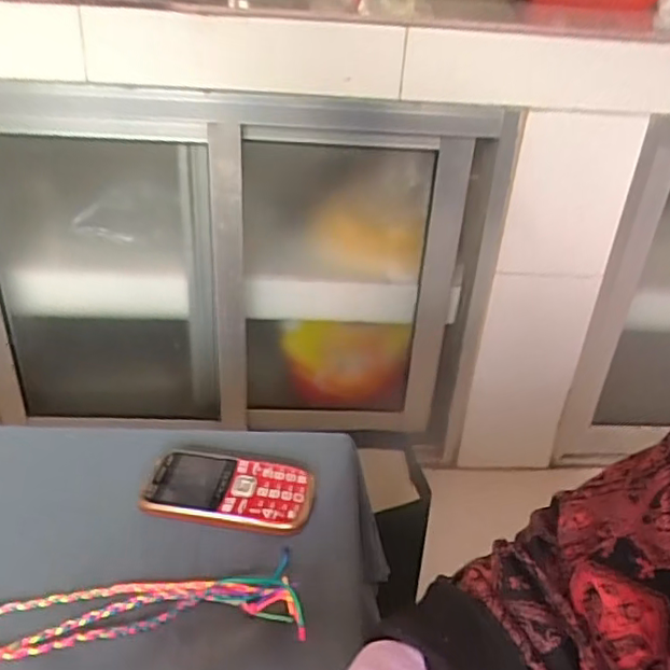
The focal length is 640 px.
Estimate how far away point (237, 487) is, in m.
0.494
